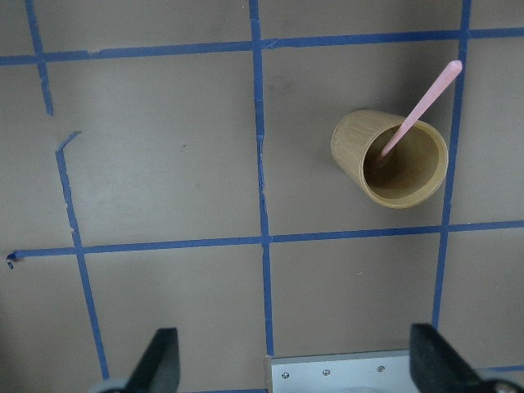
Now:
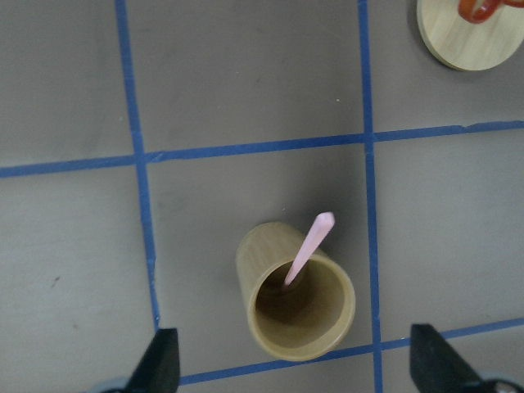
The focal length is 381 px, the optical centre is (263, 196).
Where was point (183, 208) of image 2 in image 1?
[291, 91]
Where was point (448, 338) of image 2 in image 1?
[509, 227]
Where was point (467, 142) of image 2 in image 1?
out of view
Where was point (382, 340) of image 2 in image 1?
[450, 223]
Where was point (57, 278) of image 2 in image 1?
[185, 146]
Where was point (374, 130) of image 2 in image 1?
[470, 27]
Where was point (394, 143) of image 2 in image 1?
[487, 41]
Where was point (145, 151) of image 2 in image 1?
[261, 38]
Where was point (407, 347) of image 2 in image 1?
[471, 231]
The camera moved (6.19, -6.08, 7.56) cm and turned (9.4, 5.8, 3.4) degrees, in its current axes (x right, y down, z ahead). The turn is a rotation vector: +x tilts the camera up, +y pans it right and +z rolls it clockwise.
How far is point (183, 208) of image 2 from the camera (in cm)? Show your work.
Match in image 1: (291, 91)
Lens distortion: small
With the camera's turn undone = (291, 91) rotated by (-9.4, -5.8, -3.4) degrees = (248, 156)
Disparity in x = 248 − 183 = 65 px
Pixels from centre = 248 − 263 = -15 px
Depth = (focal length × move right − pixels from centre × move ahead) ÷ disparity = (381 × 6.19 − (-15) × 7.56) ÷ 65 = (2358.39 − (-113.4)) ÷ 65 = 2471.79 ÷ 65 = 38.0 cm
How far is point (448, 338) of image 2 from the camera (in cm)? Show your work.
Match in image 1: (509, 227)
Lens distortion: small
With the camera's turn undone = (509, 227) rotated by (-9.4, -5.8, -3.4) degrees = (466, 274)
Disparity in y = 274 − 338 = -64 px
Pixels from centre = 274 − 196 = 78 px
Depth = (focal length × move down − pixels from centre × move ahead) ÷ disparity = (381 × (-6.08) − 78 × 7.56) ÷ (-64) = (-2316.48 − 589.68) ÷ (-64) = -2906.16 ÷ (-64) = 45.4 cm
